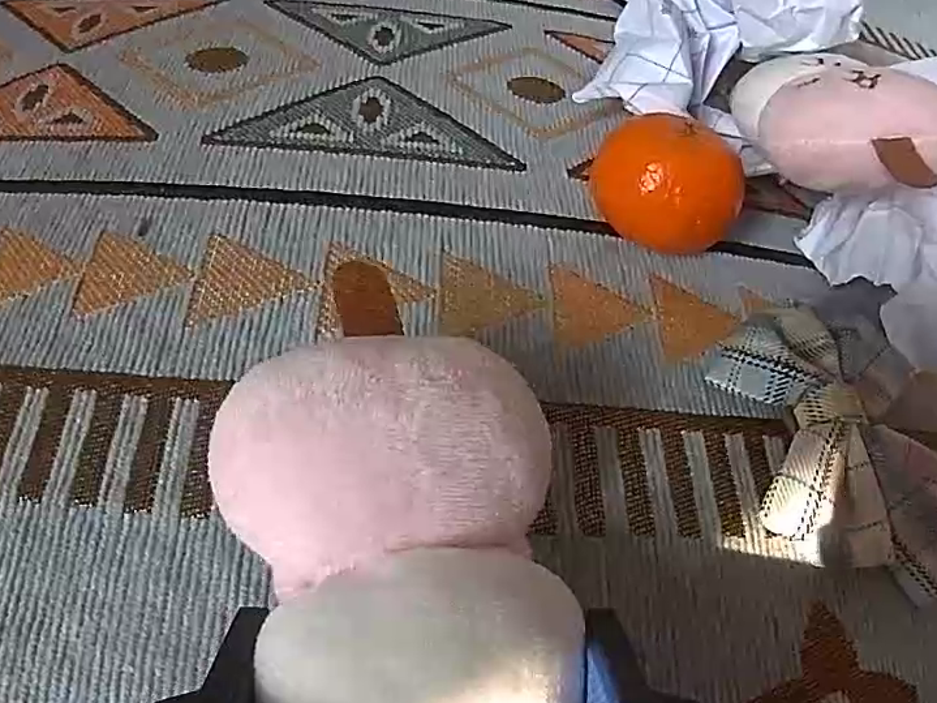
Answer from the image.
If the robot visits the pink plush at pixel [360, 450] first and then the orange at pixel [663, 179], which way does it travel between them, right or left? Answer: Right.
Would a left-to-right scan of this photo reach the orange at pixel [663, 179] before the pink plush? Answer: No.
